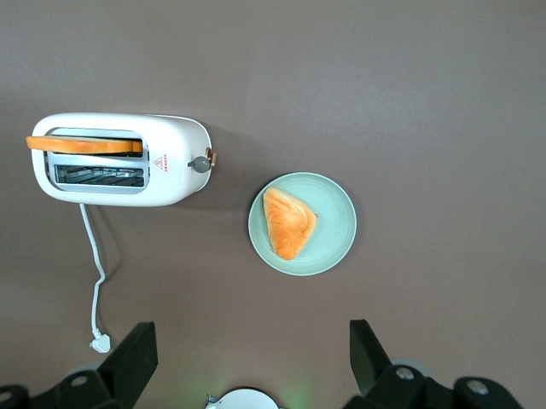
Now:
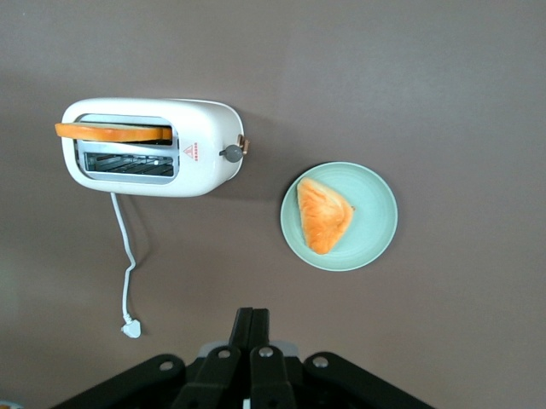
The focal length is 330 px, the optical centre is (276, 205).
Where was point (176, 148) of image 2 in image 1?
[146, 160]
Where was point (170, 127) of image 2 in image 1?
[140, 140]
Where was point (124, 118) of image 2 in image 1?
[95, 132]
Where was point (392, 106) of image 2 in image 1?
[347, 121]
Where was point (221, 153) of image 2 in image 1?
[189, 164]
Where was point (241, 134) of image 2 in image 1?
[208, 147]
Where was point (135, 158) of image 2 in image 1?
[105, 170]
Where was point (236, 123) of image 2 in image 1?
[204, 137]
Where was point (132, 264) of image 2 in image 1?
[102, 277]
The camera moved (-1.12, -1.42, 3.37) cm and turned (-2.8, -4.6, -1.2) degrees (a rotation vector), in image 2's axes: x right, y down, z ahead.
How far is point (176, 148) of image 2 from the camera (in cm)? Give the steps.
Match in image 1: (146, 160)
Lens distortion: small
With the camera's turn undone = (146, 160) rotated by (2.8, 4.6, 1.2) degrees = (176, 143)
Shift in y = 143 - 148 = -5 px, too small to triangulate
Depth by eye ≈ 43.2 cm
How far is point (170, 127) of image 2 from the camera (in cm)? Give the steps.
Match in image 1: (140, 140)
Lens distortion: small
With the camera's turn undone = (140, 140) rotated by (2.8, 4.6, 1.2) degrees = (170, 123)
Shift in y = 123 - 127 = -4 px, too small to triangulate
Depth by eye ≈ 44.0 cm
